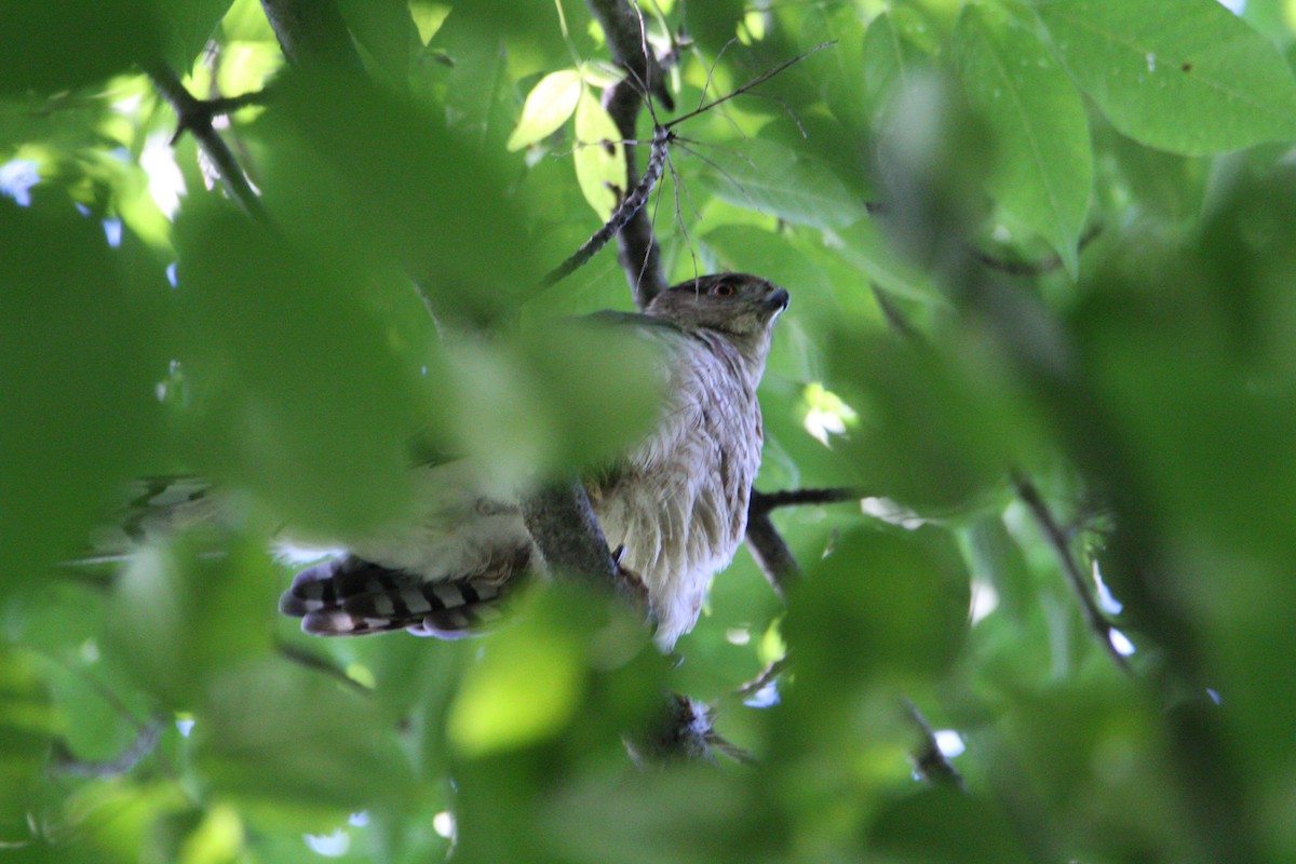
<question>By how much does the camera's distance to the broad leaf at column 780, row 184 exceed its distance to the surface at column 1286, row 583 (m)?</question>
<answer>0.485 m</answer>
<question>Range to the surface at column 1087, row 64 (m)?</question>
<answer>0.866 m</answer>
<question>Please tell me the depth of the surface at column 849, row 687 as seen from the camera. Measure in m.</question>
<answer>0.476 m</answer>
<question>In this picture, how far from the camera is the surface at column 38, row 390 (m)?</question>
<answer>0.456 m</answer>
